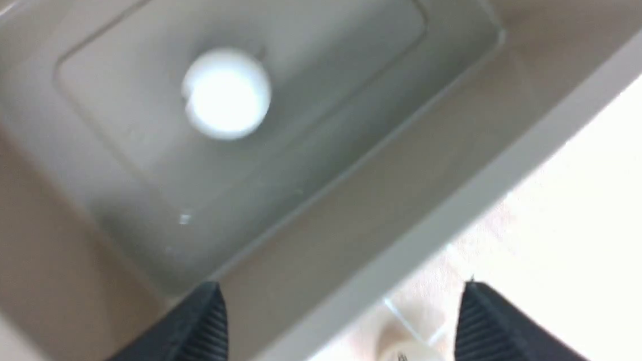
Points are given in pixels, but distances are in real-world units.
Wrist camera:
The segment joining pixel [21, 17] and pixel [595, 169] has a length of 313 millimeters.
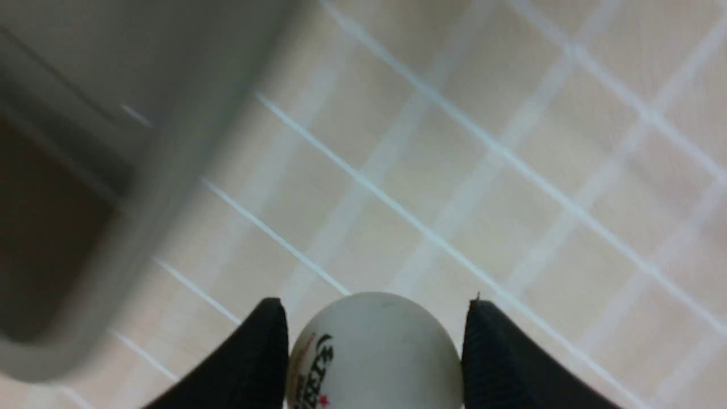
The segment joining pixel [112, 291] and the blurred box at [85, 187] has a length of 94 millimeters.
